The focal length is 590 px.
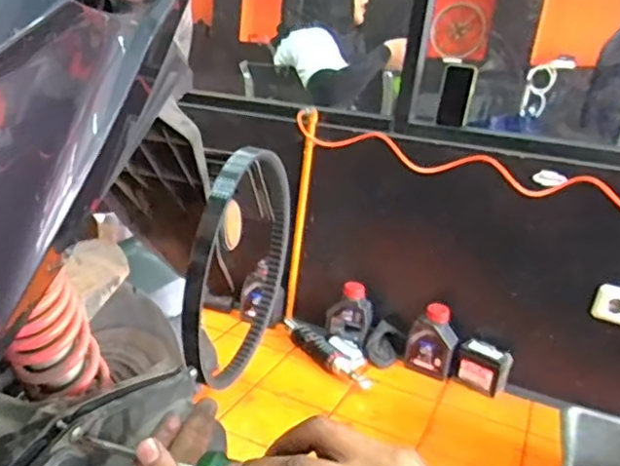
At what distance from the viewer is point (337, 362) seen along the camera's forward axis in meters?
1.52

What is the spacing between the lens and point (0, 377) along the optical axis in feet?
1.43

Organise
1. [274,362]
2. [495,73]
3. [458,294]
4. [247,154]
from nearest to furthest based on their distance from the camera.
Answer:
[247,154], [274,362], [458,294], [495,73]

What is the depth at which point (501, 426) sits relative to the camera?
1426 mm

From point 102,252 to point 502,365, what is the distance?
120.4cm

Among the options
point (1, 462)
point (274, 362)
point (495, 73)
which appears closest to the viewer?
point (1, 462)

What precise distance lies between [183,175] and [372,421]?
0.97m

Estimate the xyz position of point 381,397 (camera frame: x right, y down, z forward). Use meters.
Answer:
(0.165, 0.394, 1.432)

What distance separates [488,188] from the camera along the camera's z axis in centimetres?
147.4

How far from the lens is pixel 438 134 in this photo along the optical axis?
5.177 feet

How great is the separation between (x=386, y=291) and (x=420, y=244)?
18.7cm

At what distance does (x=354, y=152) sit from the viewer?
1623 millimetres

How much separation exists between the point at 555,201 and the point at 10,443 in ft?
4.21

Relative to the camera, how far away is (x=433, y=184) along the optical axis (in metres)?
1.56

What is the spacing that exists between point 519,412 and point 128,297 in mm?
1183

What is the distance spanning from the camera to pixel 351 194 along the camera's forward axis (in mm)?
1686

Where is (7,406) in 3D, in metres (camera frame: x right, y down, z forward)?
(-0.217, 0.124, 0.396)

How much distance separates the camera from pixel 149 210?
2.504ft

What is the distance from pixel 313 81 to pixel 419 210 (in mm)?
495

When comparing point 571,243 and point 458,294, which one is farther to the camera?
point 458,294

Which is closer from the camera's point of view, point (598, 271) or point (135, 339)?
point (135, 339)

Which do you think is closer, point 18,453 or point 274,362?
point 18,453

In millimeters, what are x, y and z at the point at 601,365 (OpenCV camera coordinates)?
(720, 335, 1577)
